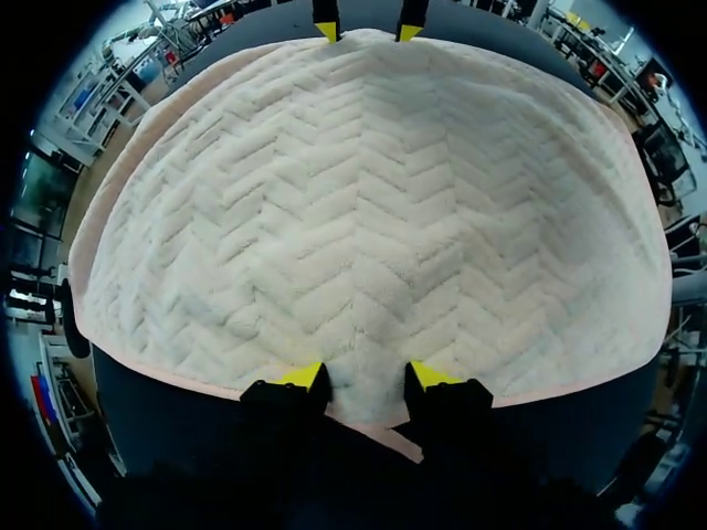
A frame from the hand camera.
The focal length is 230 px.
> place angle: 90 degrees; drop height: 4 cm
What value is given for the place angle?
The place angle is 90 degrees.
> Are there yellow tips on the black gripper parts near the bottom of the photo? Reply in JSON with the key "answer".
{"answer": "yes"}
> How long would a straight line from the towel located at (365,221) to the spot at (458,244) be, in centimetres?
4.7 cm.
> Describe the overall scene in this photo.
A pale, quilted cloth with a zigzag pattern is spread over a dark surface, seen through a wide fisheye lens. Black gripper parts with yellow tips appear at the top and bottom of the view. Around the edges is a cluttered room with desks and equipment.
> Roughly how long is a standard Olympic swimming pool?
50 metres
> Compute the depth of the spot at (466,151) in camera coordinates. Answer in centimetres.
11.2 cm.
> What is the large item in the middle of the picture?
A pale quilted cloth
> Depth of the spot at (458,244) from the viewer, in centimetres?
10.8 cm.
